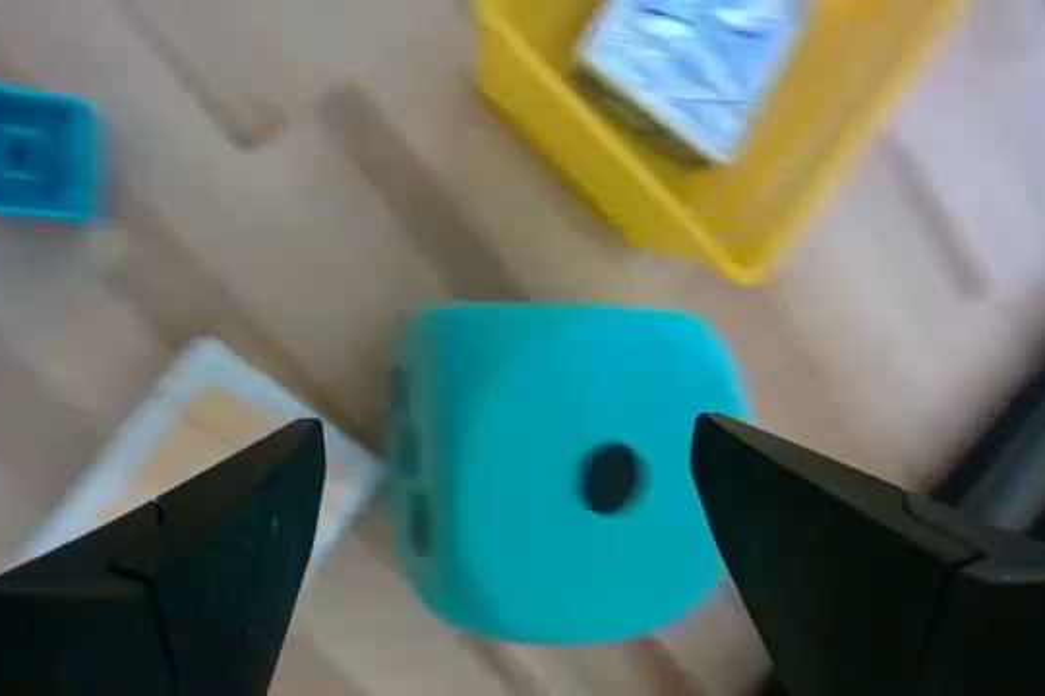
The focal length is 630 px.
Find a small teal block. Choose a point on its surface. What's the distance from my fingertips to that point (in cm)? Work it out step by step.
Where the fingertips would meet: at (527, 450), depth ≈ 10.9 cm
Small teal block: at (552, 397), depth ≈ 14.0 cm
Forward = object depth - fingertip depth = 14.0 - 10.9 = 3.1 cm
Right of the fingertips ≈ 0.9 cm
Down from the fingertips ≈ -0.7 cm
Straight-line distance = √(forward² + right² + down²) = √(3.1² + 0.9² + (-0.7)²) = 3.3 cm
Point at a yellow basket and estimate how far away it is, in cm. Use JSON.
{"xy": [720, 215], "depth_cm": 21.5}
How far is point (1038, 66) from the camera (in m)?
0.291
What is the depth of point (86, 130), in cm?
16.4
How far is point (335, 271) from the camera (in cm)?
20.6
